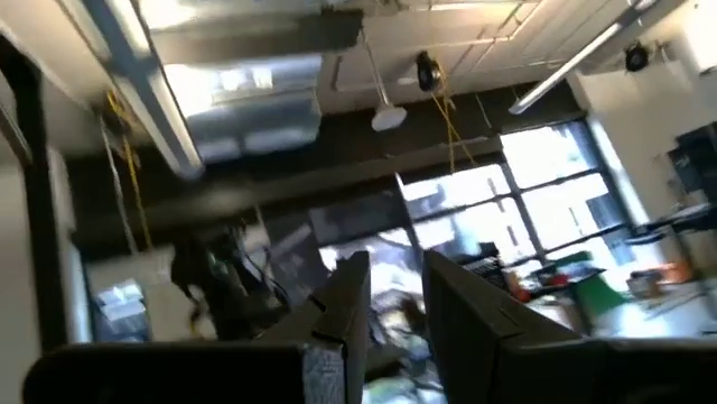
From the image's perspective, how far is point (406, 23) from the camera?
9.692 ft

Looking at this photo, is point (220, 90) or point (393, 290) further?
point (393, 290)

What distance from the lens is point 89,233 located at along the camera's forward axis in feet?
10.341

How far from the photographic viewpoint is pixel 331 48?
2595 millimetres

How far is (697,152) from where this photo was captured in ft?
8.870

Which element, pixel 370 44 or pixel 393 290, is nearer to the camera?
pixel 370 44

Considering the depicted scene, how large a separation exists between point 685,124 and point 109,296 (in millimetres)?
6420

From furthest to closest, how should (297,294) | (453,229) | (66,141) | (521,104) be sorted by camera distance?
(521,104), (453,229), (66,141), (297,294)

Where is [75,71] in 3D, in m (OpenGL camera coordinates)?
(-1.994, 0.900, -2.462)

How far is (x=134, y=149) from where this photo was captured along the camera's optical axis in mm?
3410

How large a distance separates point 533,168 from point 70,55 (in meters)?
4.456

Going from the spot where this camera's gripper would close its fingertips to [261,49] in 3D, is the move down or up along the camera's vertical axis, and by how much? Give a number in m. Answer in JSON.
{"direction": "up", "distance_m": 1.050}

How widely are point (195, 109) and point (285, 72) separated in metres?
0.754

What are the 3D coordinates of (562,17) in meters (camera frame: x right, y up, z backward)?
(1.896, 1.784, -3.468)

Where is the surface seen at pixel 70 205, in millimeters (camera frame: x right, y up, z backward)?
(-2607, -29, -3159)

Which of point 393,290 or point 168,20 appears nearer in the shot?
point 168,20

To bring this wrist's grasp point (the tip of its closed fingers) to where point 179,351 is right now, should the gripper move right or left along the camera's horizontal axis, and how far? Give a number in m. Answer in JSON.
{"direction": "left", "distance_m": 0.029}

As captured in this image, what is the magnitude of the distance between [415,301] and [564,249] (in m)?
2.265

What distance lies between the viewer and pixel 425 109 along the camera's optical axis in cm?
420.2

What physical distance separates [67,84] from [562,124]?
5005 mm

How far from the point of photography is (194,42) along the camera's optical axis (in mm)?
2315

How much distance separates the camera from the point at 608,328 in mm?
3428

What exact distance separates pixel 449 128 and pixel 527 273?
1.905m

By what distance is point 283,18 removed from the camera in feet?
8.111

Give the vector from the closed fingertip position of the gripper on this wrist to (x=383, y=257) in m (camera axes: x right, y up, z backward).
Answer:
(0.172, -0.551, -3.673)

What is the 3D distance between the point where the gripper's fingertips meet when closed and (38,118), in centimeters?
105.9

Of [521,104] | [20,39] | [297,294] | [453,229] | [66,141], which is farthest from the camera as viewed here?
[521,104]
